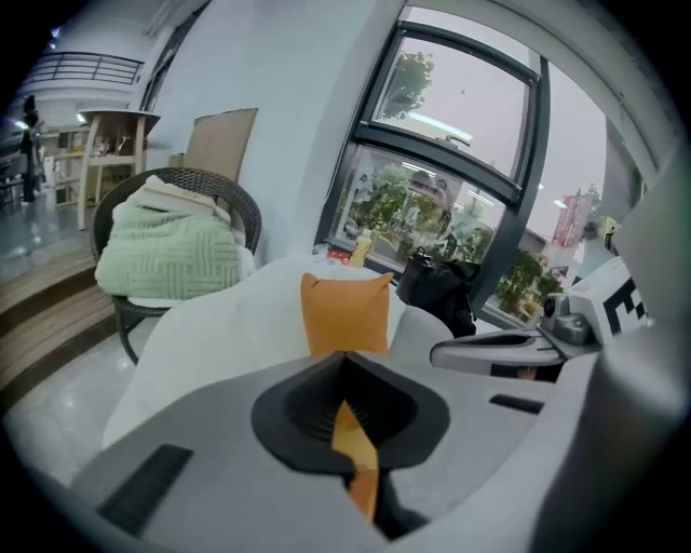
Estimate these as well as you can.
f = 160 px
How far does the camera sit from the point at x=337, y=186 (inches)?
31.0 in or so.
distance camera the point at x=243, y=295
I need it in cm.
Somewhere near 30.6 cm.
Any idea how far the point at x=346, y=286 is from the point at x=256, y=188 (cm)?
Best guess: 62.0 cm.
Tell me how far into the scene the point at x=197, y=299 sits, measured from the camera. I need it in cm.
It's about 25.0 cm away.
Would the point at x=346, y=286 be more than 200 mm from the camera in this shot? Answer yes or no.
yes
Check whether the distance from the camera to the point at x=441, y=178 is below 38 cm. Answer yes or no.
no
